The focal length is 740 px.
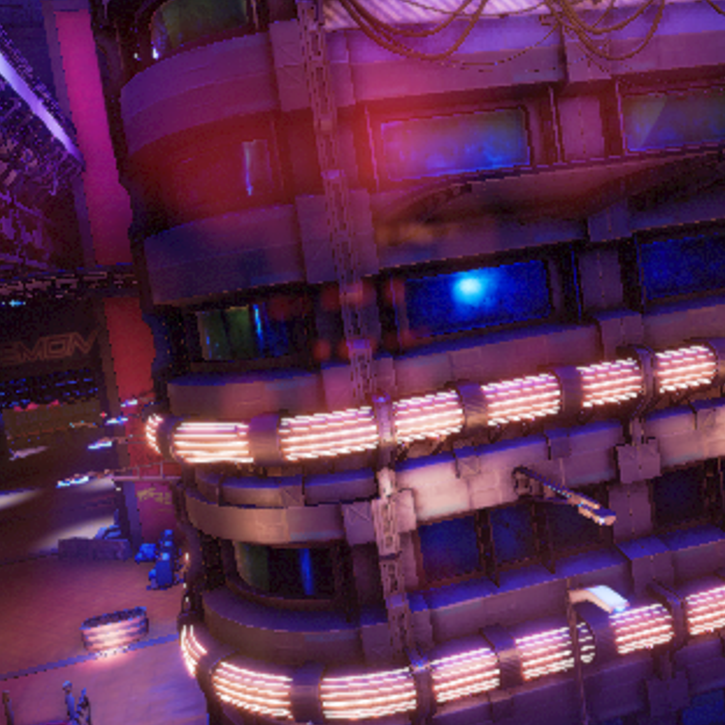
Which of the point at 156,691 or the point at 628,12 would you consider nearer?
the point at 628,12

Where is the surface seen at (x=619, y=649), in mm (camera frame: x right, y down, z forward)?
(4718, 5252, 14059)

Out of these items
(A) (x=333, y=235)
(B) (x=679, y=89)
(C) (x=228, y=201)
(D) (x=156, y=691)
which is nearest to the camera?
(A) (x=333, y=235)

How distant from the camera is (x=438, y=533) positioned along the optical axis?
1475 centimetres

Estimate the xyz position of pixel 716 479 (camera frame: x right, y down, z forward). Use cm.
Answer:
(722, 236, 1542)

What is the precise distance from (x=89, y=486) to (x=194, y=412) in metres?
41.7

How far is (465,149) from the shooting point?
14238mm

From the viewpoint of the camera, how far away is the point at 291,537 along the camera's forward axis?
13.7 m

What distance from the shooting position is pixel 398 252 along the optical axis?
43.9 feet

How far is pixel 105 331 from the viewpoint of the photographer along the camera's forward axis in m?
34.9

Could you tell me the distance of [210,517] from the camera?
1475 centimetres

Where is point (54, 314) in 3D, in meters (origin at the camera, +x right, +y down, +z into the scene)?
(-15.21, -2.42, 36.38)

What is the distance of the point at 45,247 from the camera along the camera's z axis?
105ft

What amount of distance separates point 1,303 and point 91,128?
920 cm

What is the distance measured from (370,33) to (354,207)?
2945mm

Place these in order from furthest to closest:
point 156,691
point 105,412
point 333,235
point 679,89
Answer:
point 105,412
point 156,691
point 679,89
point 333,235

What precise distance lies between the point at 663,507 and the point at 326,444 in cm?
771

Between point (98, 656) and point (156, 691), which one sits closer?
point (156, 691)

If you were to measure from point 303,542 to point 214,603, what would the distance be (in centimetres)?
335

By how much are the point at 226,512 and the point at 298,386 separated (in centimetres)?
301

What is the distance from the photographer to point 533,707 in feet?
48.1

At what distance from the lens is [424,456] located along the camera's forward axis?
13953 millimetres

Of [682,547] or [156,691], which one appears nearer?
[682,547]
